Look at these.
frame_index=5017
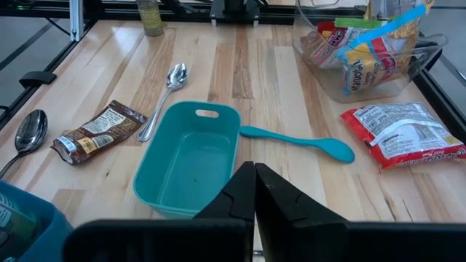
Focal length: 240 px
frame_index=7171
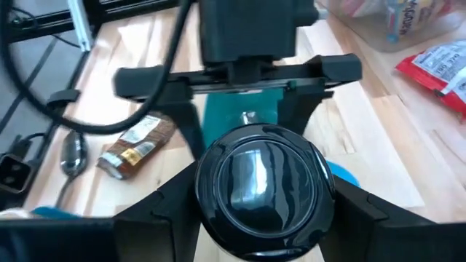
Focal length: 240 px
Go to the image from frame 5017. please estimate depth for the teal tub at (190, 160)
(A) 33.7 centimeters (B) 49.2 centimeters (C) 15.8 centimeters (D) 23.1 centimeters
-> (A) 33.7 centimeters
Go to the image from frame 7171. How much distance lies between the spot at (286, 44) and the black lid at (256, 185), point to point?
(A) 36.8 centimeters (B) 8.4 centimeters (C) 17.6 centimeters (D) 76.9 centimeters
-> (B) 8.4 centimeters
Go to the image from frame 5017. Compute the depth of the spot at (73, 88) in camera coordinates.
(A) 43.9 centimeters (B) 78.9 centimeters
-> (A) 43.9 centimeters
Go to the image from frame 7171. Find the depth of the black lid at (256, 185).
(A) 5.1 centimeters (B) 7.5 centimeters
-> (B) 7.5 centimeters
